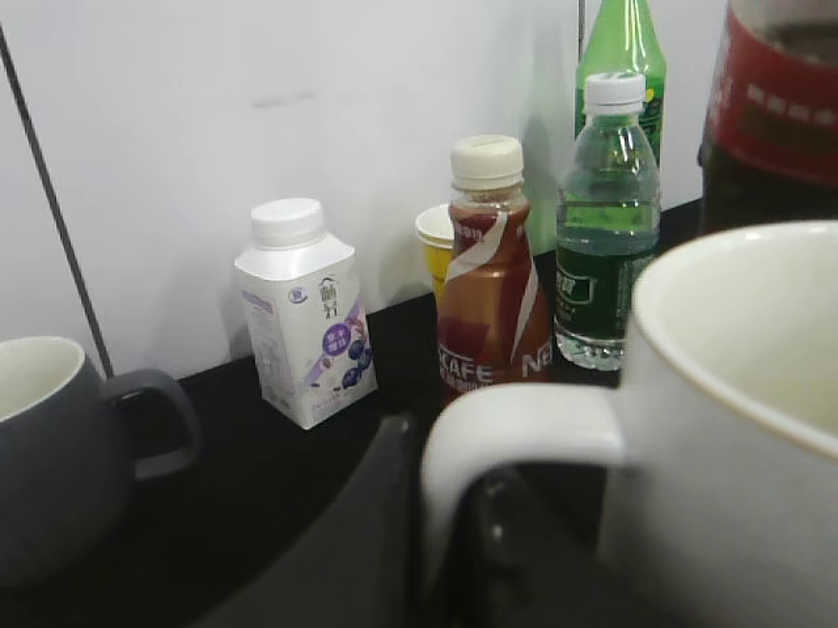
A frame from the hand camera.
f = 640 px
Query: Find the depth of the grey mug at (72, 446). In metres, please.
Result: 0.273 metres
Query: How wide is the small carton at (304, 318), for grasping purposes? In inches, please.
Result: 2.6 inches
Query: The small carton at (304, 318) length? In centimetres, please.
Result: 12.5 centimetres
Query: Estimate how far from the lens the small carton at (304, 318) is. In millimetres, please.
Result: 340 millimetres
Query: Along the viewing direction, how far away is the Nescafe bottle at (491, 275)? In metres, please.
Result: 0.287 metres
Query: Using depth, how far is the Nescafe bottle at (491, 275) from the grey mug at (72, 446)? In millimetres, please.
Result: 193 millimetres
